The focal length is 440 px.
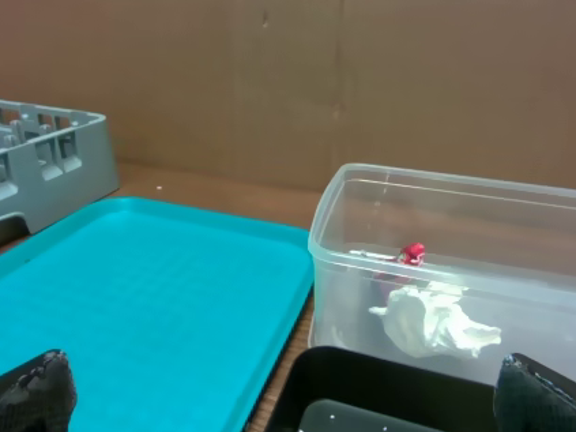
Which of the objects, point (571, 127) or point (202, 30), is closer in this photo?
point (571, 127)

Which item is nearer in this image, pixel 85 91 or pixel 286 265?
pixel 286 265

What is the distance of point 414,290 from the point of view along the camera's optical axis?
0.935ft

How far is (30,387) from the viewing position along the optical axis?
0.261ft

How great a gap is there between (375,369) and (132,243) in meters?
0.315

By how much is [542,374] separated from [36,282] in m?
0.446

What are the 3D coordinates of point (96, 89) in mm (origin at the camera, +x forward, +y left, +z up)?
(702, 309, 204)

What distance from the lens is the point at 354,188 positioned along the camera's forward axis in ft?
1.466

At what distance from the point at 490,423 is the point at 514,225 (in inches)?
8.59

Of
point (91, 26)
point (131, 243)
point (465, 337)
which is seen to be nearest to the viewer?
point (465, 337)

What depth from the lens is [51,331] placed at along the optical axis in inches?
14.19

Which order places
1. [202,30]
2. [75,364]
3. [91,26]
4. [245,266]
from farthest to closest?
1. [91,26]
2. [202,30]
3. [245,266]
4. [75,364]

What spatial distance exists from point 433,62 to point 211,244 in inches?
13.48

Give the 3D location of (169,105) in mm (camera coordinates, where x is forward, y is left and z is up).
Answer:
(670, 181, 168)

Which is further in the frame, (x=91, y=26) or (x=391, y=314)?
(x=91, y=26)

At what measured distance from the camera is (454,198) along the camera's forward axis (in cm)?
43.8

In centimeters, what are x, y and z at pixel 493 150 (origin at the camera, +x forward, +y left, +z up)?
(55.6, -25.8, 8.2)

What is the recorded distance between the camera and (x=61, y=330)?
0.363m

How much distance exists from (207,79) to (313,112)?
16.3 centimetres

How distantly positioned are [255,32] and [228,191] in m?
0.220

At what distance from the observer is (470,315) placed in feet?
0.929

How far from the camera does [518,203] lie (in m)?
0.423

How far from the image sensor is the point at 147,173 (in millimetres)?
696
